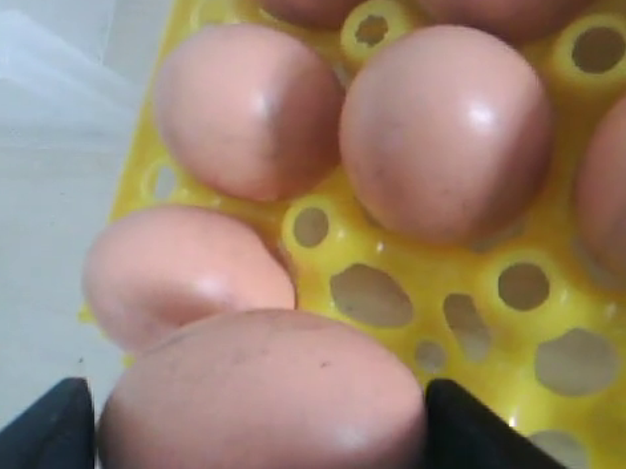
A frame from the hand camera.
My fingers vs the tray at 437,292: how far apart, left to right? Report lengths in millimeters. 38 mm to the right
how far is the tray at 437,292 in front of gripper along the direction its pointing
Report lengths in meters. 0.027 m
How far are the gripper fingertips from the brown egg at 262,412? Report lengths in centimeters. 2.6 cm
